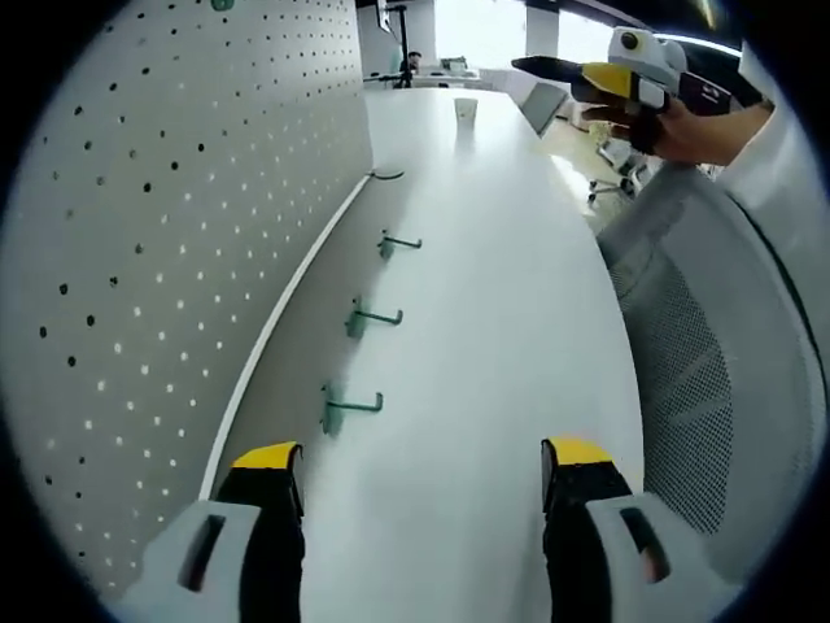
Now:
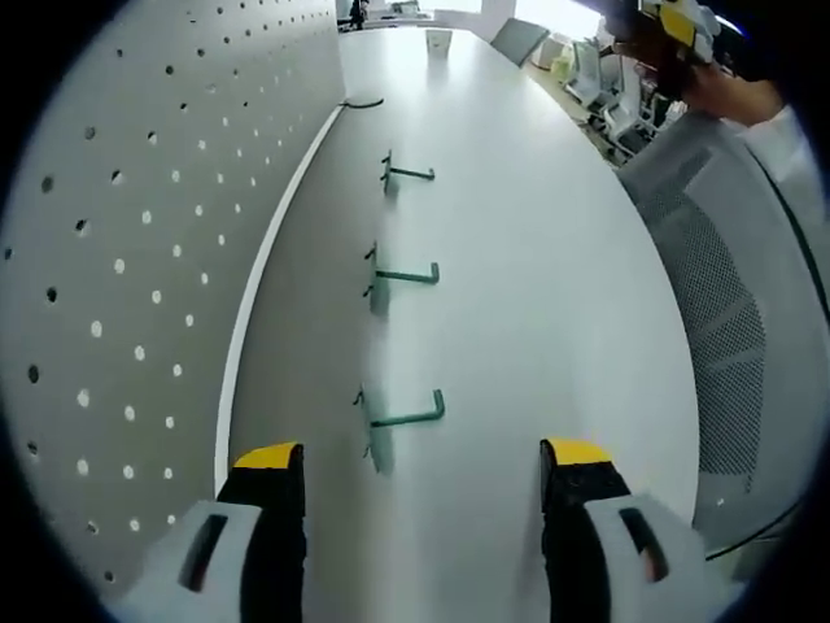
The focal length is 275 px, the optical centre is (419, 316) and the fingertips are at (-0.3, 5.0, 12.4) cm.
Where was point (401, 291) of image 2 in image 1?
[374, 327]
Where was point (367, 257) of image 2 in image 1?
[354, 301]
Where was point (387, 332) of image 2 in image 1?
[357, 350]
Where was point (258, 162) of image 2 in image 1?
[281, 217]
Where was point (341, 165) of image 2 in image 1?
[356, 231]
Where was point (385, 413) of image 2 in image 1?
[341, 399]
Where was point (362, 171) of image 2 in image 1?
[369, 238]
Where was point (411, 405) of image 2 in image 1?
[360, 399]
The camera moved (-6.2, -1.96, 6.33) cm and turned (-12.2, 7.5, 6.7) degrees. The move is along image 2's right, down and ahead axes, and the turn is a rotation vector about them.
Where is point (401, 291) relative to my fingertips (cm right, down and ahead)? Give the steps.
Same point in image 1: (374, 327)
Lens distortion: small
Corrected for the turn = (374, 327) rotated by (12.2, -7.5, -6.7) degrees = (333, 275)
Shift in x = 333 - 401 = -68 px
Pixels from centre = 333 - 419 = -86 px
Depth = (focal length · move right - pixels from centre · move ahead) / shift = (275 · (-6.2) - (-86) · 6.33) / (-68) = (-1705 - (-544.38)) / (-68) = -1160.62 / (-68) = 17.1 cm
Right of the camera = (x - centre x) · depth / focal length = (401 - 419) · 17.1 / 275 = -1.1 cm
Down from the camera = (y - centre y) · depth / focal length = (291 - 316) · 17.1 / 275 = -1.6 cm
Offset = (right, down, depth) - fingertips = (-1.1, -1.6, 17.1) - (-0.3, 5.0, 12.4) = (-0.8, -6.6, 4.7) cm
Between the fingers? no
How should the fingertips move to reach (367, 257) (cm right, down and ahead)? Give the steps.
Same point in image 1: (354, 301)
Lens distortion: small
Corrected for the turn = (354, 301) rotated by (12.2, -7.5, -6.7) degrees = (307, 249)
Shift in x = 307 - 367 = -60 px
Pixels from centre = 307 - 419 = -112 px
Depth = (focal length · move right - pixels from centre · move ahead) / shift = (275 · (-6.2) - (-112) · 6.33) / (-60) = (-1705 - (-708.96)) / (-60) = -996.04 / (-60) = 16.6 cm
Right of the camera = (x - centre x) · depth / focal length = (367 - 419) · 16.6 / 275 = -3.1 cm
Down from the camera = (y - centre y) · depth / focal length = (257 - 316) · 16.6 / 275 = -3.6 cm
Offset = (right, down, depth) - fingertips = (-3.1, -3.6, 16.6) - (-0.3, 5.0, 12.4) = (-2.8, -8.6, 4.2) cm
Between the fingers? no
